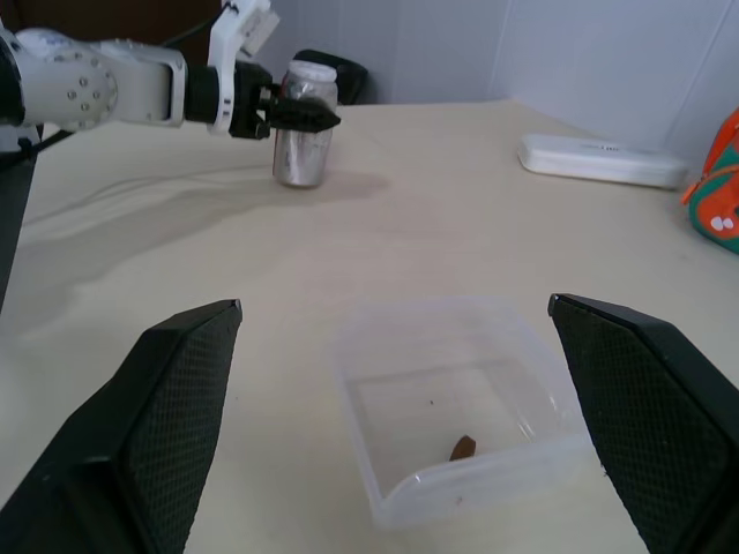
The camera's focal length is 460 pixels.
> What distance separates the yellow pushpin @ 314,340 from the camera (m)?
I don't see a yellow pushpin.
> If you measured from the camera, would the spot at 658,494 or the spot at 39,53 be closer?
The spot at 658,494.
> From this vantage point, how far off is the spot at 146,389 (m)?
~0.062 meters.
> Where in the image can you see a small brown pellet?
462,446
